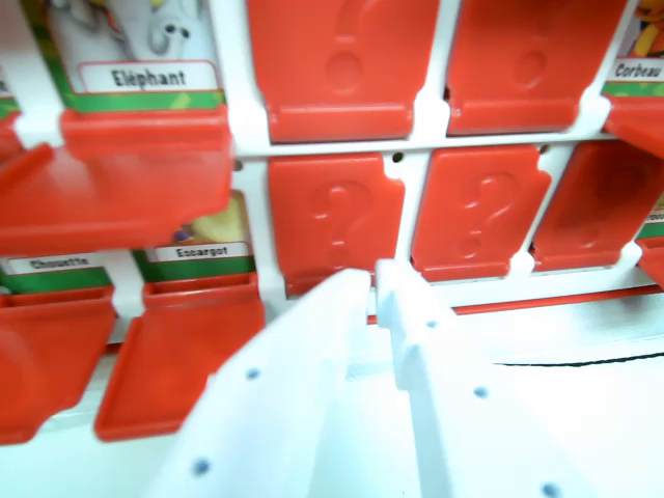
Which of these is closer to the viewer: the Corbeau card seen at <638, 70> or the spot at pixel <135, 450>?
The Corbeau card seen at <638, 70>, I think.
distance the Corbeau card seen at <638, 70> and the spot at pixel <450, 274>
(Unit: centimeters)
Around 5.8 cm.
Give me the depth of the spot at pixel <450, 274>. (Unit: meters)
About 0.092 m.
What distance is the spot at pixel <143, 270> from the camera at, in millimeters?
I'd estimate 88 mm.
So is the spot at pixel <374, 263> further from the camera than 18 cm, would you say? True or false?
False.
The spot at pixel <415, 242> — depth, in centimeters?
Depth: 8.4 cm.
